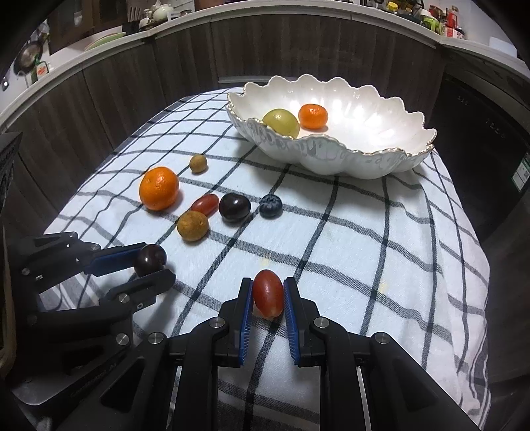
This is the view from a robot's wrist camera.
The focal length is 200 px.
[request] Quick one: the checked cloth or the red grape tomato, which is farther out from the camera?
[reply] The checked cloth is the more distant one.
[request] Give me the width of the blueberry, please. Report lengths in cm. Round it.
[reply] Probably around 2 cm.
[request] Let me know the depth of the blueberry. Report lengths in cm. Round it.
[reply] 18 cm, roughly.
